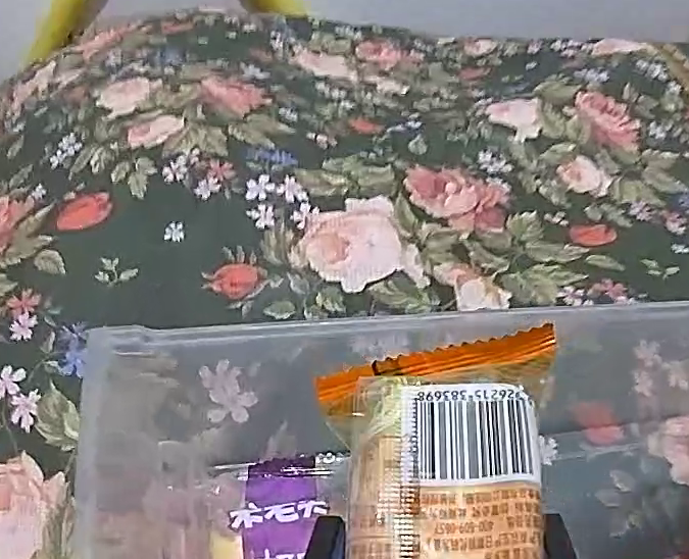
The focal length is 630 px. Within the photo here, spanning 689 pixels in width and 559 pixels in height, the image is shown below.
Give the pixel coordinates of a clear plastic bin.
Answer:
(115, 452)

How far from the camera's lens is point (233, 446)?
0.605 ft

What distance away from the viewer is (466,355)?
4.70 inches

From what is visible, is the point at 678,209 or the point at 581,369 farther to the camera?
the point at 678,209

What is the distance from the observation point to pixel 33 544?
0.179 meters

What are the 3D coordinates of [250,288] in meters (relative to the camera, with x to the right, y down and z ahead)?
(-0.039, 0.003, 0.256)

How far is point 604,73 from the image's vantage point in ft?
1.444

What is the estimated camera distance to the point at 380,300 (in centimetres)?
25.3

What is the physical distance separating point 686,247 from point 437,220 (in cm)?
14.4

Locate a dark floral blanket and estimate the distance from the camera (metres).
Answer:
(400,205), 0.296 metres

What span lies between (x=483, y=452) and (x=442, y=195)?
0.742 feet

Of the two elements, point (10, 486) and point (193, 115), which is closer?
point (10, 486)

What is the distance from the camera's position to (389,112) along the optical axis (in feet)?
1.441

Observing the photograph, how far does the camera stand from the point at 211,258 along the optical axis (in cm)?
26.6

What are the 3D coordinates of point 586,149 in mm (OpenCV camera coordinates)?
(155, -89, 385)

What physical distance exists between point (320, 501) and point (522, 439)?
8.5 cm

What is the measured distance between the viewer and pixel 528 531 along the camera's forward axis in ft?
0.312

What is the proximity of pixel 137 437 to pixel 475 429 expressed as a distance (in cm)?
9.0

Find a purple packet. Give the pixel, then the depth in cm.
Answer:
[279,543], 16.1 cm

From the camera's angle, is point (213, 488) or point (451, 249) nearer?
point (213, 488)
